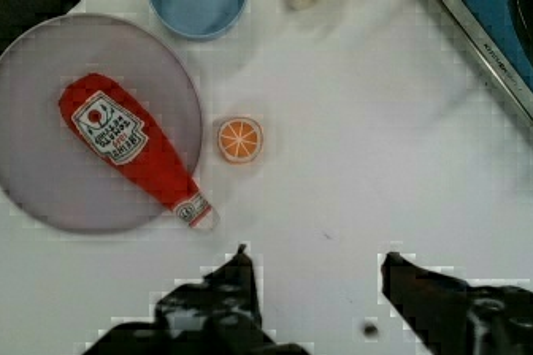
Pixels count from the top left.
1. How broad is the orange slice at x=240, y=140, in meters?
Somewhere near 0.050 meters.
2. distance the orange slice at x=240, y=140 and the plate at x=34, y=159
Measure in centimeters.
I'd say 23.1 centimeters.
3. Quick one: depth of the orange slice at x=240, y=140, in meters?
The camera is 0.548 meters from the orange slice at x=240, y=140.
